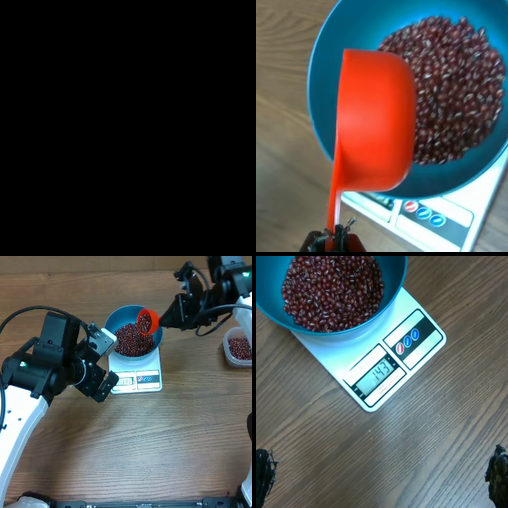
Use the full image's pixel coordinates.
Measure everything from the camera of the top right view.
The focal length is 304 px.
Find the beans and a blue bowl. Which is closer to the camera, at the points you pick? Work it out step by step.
Beans: at (455, 74), depth ≈ 23.5 cm
Blue bowl: at (324, 74), depth ≈ 26.9 cm
Depths: 23.5 < 26.9
Closer: beans
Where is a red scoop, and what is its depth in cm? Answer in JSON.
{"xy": [374, 111], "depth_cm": 9.3}
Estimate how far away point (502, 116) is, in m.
0.218
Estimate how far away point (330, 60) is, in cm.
26.7
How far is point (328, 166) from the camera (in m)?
0.384
